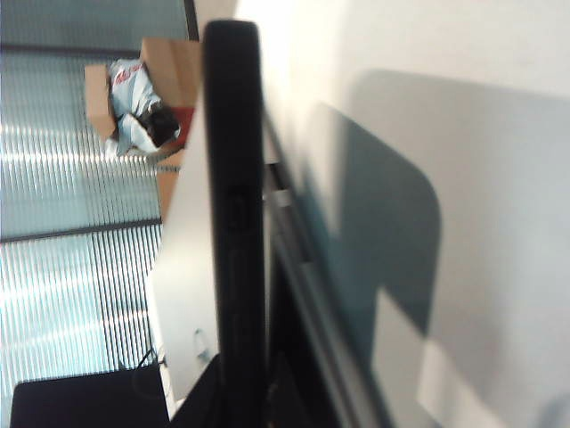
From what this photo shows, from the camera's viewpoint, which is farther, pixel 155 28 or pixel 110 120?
pixel 155 28

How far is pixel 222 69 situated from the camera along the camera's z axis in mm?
63

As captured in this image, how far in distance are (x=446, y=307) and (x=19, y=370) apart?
248.7cm

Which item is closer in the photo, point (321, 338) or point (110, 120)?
point (321, 338)

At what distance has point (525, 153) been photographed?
0.082 metres

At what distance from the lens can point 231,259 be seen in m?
0.073

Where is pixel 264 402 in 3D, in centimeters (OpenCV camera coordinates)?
(-0.5, 3.9, 8.3)

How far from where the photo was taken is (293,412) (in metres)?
0.078

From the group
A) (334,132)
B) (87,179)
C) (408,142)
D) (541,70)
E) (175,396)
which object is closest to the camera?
(541,70)

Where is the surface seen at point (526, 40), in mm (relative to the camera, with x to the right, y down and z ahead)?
(45, -33, 77)

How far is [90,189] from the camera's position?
7.053 feet

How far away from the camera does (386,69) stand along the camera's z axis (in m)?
0.111

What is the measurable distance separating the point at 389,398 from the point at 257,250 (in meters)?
0.091

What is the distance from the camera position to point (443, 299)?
0.108m

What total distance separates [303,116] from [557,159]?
3.64 inches

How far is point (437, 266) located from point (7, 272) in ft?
7.862

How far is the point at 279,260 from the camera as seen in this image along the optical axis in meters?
0.158
